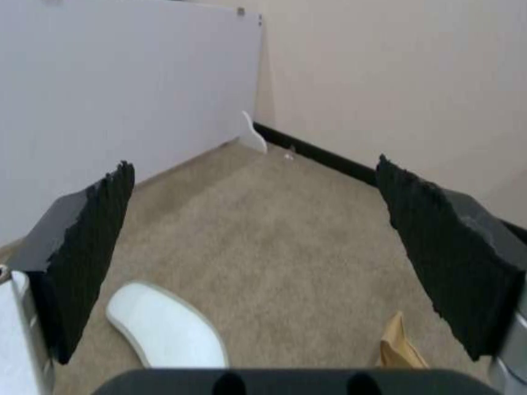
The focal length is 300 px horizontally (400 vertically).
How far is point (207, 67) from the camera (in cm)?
106.6
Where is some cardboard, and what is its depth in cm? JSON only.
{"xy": [400, 346], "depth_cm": 49.4}
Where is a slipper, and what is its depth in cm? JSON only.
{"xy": [165, 327], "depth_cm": 52.3}
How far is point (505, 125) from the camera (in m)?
0.897
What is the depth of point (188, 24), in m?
0.943
